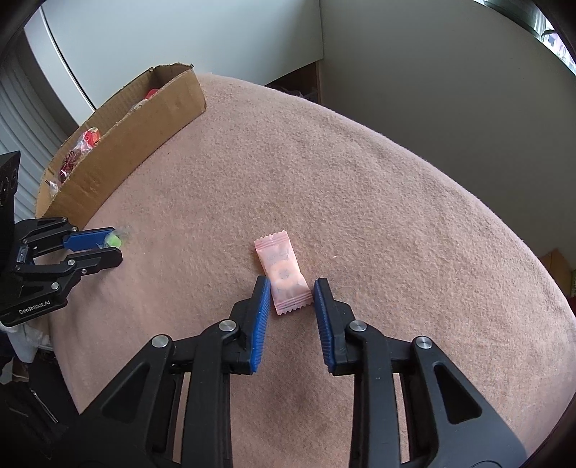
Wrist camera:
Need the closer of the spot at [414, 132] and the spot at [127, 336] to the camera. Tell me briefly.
The spot at [127, 336] is the nearer one.
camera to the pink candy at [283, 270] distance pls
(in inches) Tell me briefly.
The depth is 5.1 inches.
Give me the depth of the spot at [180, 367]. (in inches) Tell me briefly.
Roughly 2.4 inches.
